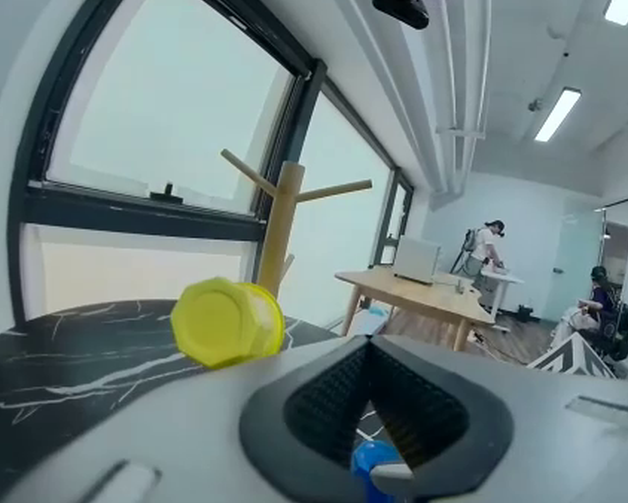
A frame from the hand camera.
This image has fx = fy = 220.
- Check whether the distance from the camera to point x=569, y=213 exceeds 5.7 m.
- nope
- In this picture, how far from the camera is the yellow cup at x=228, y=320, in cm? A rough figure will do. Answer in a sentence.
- The distance from the camera to the yellow cup at x=228, y=320 is 12 cm.
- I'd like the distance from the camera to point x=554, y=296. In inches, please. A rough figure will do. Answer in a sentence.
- The estimated depth of point x=554, y=296 from the camera is 100 in.
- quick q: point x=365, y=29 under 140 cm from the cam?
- yep
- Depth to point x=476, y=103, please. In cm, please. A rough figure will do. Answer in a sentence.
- Point x=476, y=103 sits 104 cm from the camera.
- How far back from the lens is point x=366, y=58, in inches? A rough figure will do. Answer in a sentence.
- Point x=366, y=58 sits 32 in from the camera.
